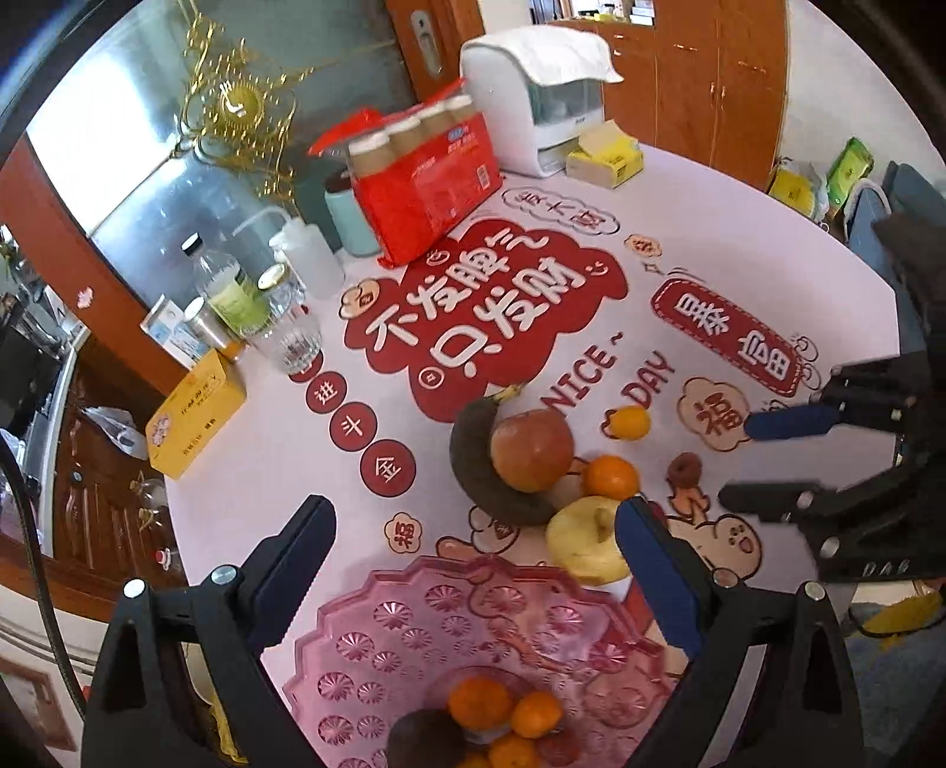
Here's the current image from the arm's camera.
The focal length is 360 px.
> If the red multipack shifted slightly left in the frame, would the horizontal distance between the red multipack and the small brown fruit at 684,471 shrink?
no
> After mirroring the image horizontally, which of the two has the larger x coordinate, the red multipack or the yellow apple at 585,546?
the red multipack
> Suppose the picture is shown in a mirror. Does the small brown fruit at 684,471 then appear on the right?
no
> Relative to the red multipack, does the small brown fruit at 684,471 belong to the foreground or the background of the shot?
the foreground
